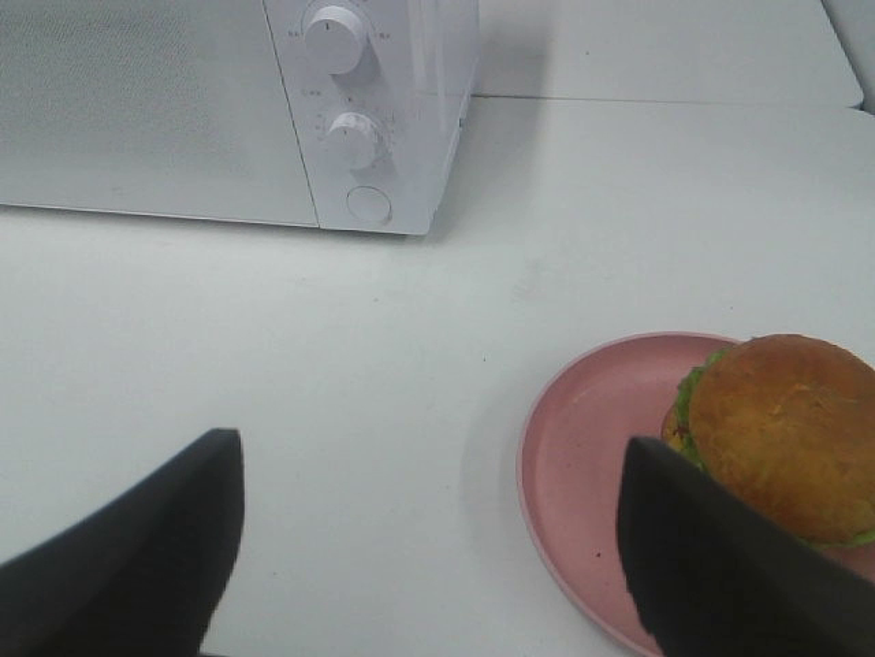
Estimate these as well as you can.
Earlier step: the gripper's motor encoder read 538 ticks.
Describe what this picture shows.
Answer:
A burger sits on a pink plate on a white surface, with a pale panel with round knobs behind and two dark gripper fingers in the foreground.
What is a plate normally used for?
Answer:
A plate is normally used for holding or serving food.
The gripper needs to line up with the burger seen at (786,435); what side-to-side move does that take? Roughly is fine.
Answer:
Right by 163 millimeters
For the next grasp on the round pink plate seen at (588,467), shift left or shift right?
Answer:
Right
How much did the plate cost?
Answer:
Can't tell from the photo.
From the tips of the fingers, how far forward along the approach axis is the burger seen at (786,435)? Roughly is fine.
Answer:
169 millimeters
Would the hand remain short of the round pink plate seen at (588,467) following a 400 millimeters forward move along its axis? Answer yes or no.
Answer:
No
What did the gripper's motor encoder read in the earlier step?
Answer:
538 ticks
